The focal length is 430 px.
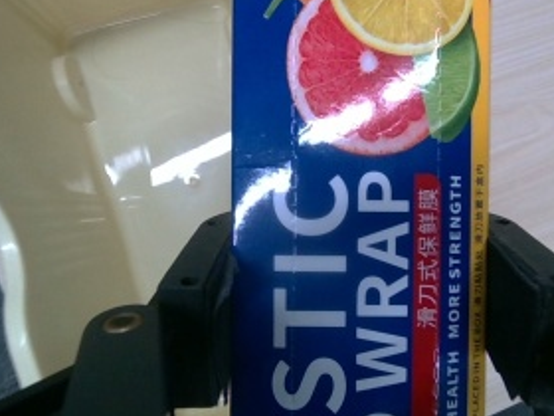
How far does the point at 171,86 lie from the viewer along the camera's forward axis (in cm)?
36.5

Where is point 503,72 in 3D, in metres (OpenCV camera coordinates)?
(0.209, -0.125, 0.381)

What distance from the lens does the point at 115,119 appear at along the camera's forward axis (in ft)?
1.190

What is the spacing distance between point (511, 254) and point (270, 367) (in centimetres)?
5.1

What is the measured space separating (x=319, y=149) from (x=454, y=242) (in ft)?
0.107

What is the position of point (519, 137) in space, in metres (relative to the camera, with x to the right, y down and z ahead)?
(0.225, -0.065, 0.382)

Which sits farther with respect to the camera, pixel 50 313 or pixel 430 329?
pixel 50 313

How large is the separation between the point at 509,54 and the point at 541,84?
0.136 feet

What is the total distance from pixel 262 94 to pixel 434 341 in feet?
0.198

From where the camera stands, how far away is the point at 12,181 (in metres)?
0.242

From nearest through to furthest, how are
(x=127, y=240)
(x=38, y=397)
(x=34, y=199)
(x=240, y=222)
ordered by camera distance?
(x=38, y=397), (x=240, y=222), (x=34, y=199), (x=127, y=240)

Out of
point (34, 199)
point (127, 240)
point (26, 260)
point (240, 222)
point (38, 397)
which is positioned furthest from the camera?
point (127, 240)

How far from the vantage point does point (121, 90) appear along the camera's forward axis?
364 mm

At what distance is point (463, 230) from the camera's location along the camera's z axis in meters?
0.083

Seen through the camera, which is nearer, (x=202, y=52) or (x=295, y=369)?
(x=295, y=369)

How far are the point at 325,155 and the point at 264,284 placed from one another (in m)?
0.028

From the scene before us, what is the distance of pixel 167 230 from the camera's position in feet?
1.190

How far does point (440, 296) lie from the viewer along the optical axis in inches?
3.26

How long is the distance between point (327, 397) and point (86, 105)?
33.4 cm

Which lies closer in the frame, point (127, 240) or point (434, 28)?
point (434, 28)

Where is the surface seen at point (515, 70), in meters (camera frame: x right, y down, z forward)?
(0.221, -0.128, 0.382)

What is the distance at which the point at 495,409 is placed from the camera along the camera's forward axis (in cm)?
38.0

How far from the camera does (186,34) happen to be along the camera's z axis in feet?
1.204
